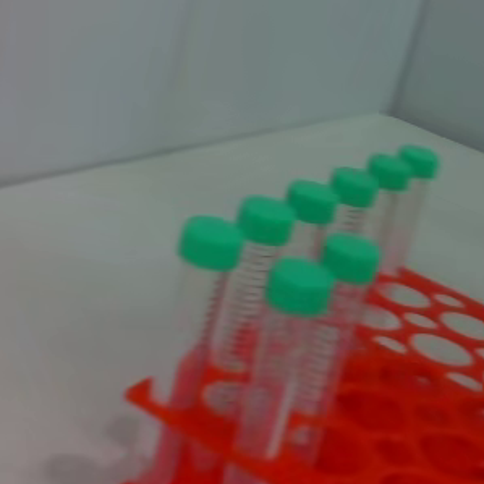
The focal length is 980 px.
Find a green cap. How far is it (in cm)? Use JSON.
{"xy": [300, 288], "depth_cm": 30.3}
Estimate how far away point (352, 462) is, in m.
0.342
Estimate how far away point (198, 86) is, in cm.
73.8
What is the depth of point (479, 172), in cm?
91.2
